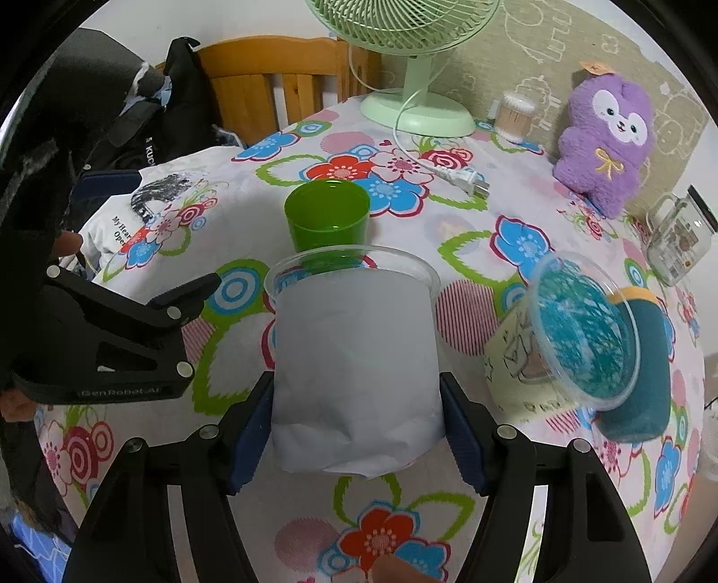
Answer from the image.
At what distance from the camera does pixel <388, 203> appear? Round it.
~23 centimetres
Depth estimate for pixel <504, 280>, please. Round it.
~19 centimetres
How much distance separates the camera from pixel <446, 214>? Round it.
~22 centimetres
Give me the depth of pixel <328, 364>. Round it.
~8 centimetres
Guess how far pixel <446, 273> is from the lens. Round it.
~19 centimetres
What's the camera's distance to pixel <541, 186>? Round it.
~26 centimetres
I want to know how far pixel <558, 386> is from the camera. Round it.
~9 centimetres
